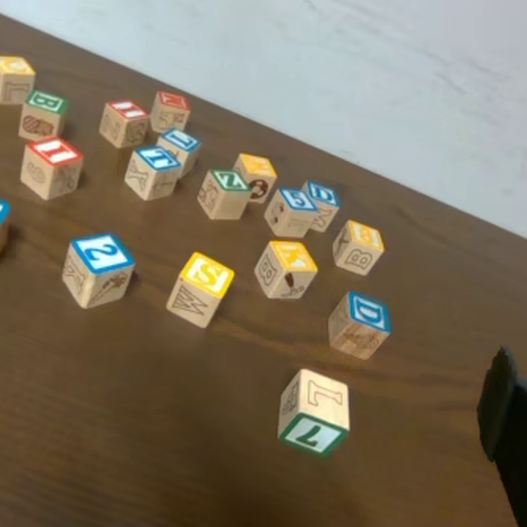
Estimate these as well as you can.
Suppose the robot spins its wrist half a turn around the camera's viewing axis. Would the yellow-faced cube at (205,278) then appear right or left of the pale-sided cube at (100,259)?
Left.
If the yellow-faced cube at (205,278) were turned to face toward the pale-sided cube at (100,259), which way would it face in the image, right or left?
Left.
